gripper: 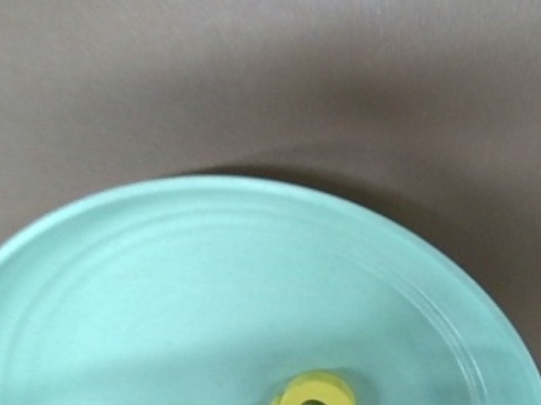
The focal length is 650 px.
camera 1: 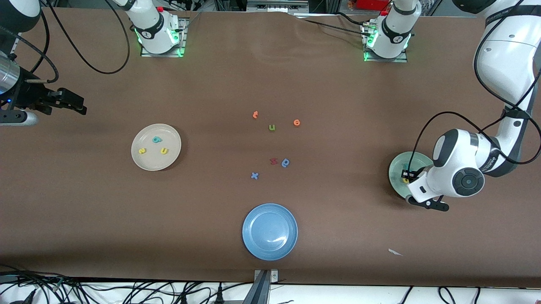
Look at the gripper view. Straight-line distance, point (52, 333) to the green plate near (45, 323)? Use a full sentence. Taking depth into account, point (52, 333) and the green plate near (45, 323) are 0.004 metres apart.
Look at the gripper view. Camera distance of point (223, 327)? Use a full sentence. The z-distance from the camera to point (223, 327) is 0.201 metres.
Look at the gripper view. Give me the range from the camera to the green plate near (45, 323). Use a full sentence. Relative to the camera, the green plate near (45, 323) sits at a depth of 0.206 metres.
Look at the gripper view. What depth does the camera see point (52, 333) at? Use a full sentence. The camera depth at point (52, 333) is 0.207 metres.
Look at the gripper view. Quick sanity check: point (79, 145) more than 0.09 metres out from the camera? Yes.
